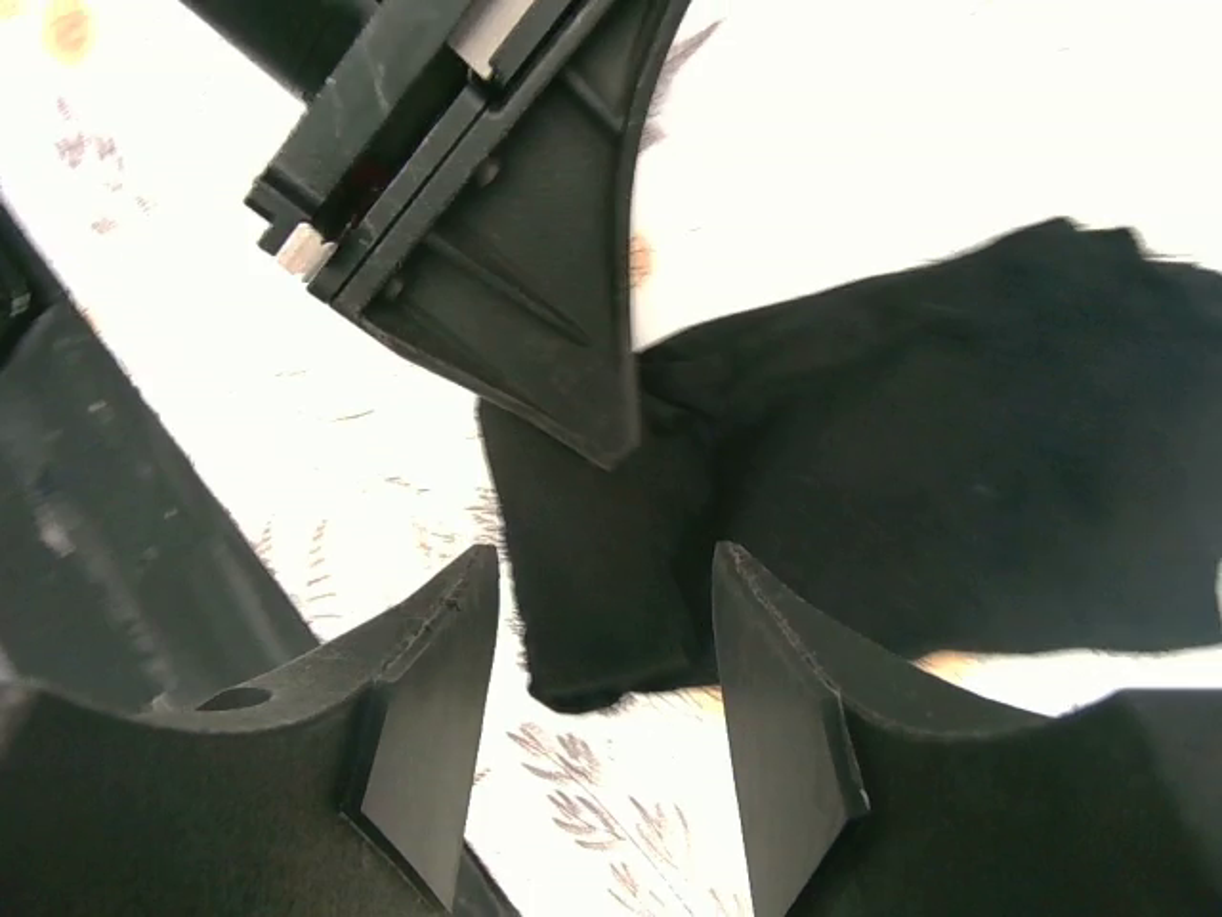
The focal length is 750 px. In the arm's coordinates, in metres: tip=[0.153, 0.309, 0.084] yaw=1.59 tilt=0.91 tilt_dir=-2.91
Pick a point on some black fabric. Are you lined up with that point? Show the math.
Black fabric: pixel (965, 447)
Going straight down, the gripper lands at: (661, 539)
Gap right in the picture ≈ 0.076 m
Gap up in the picture ≈ 0.024 m
Picture right, in the arm's axes = (cos(yaw), sin(yaw)) = (cos(1.59), sin(1.59)) = (-0.019, 1.000)
Picture up, in the arm's axes = (-sin(yaw), cos(yaw)) = (-1.000, -0.019)
Move = gap right × picture right + gap up × picture up = 0.076 × (-0.019, 1.000) + 0.024 × (-1.000, -0.019) = (-0.025, 0.076) m
Goal = tip + move = (0.153, 0.309) + (-0.025, 0.076) = (0.128, 0.385) m
Distance to move = √((-0.025)² + 0.076²) = 0.080 m
Lined up (within 0.02 m)? 0.080 ≥ 0.02, so no
